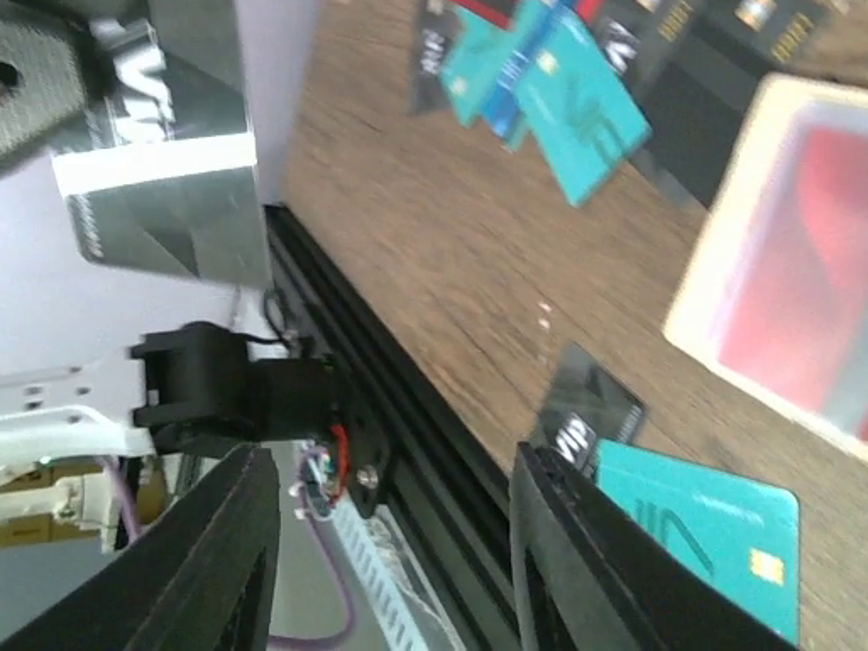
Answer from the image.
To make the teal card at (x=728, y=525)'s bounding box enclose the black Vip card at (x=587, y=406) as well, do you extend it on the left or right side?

left

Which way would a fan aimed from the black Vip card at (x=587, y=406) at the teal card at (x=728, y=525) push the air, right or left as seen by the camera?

right

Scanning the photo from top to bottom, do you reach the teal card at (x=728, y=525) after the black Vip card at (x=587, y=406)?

yes

